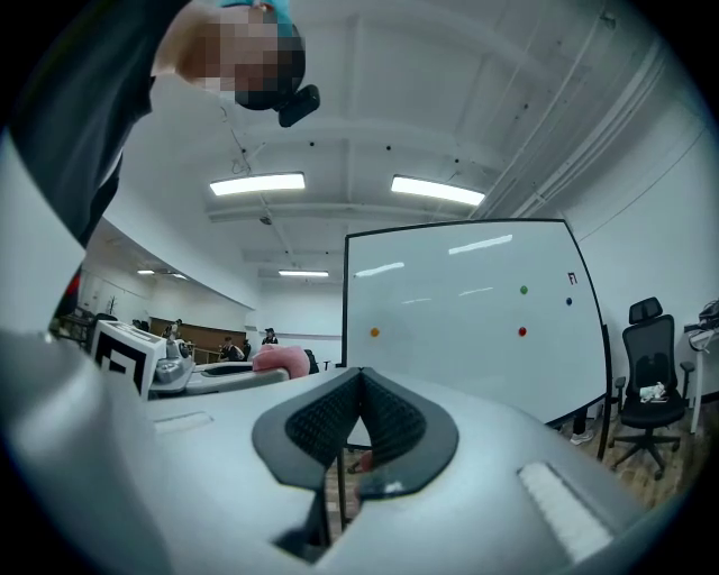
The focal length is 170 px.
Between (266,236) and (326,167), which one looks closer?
(326,167)

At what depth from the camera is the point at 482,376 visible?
0.48 metres

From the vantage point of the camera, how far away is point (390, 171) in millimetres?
2130

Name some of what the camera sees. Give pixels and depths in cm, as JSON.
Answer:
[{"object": "whiteboard", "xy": [461, 315], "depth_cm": 56.6}]

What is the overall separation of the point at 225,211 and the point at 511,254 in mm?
3629

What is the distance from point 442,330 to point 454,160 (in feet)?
8.24

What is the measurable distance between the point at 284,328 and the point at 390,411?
4.77m

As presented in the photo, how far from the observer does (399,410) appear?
0.07m

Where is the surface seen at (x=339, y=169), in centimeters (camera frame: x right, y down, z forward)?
(-34.0, -166.4, 208.9)

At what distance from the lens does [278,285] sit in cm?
457.1

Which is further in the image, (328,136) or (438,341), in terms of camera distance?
(328,136)

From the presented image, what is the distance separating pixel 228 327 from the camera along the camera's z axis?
12.598 feet

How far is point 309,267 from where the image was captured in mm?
4148

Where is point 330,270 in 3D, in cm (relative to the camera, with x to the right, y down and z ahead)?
(-83.7, -42.5, 420.9)

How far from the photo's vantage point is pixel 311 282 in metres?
4.55

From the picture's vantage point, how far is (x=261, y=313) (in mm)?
4334

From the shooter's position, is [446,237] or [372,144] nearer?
[446,237]

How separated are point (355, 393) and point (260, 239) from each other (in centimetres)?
386.3
